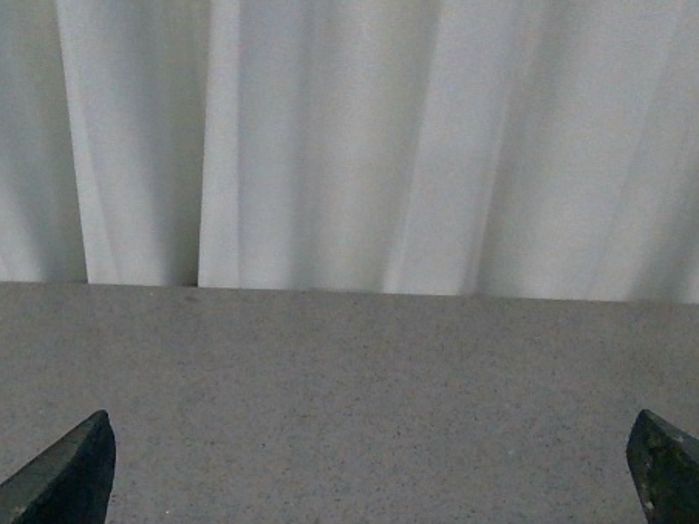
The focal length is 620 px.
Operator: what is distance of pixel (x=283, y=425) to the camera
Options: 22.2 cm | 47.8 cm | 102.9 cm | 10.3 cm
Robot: 47.8 cm
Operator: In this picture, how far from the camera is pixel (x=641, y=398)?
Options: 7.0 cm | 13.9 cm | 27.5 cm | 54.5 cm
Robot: 54.5 cm
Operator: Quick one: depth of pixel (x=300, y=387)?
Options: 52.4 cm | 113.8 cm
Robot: 52.4 cm
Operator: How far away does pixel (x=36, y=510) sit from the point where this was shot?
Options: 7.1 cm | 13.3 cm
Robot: 7.1 cm
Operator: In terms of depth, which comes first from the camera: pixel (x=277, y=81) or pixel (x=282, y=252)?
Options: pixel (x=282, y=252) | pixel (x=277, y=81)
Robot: pixel (x=277, y=81)
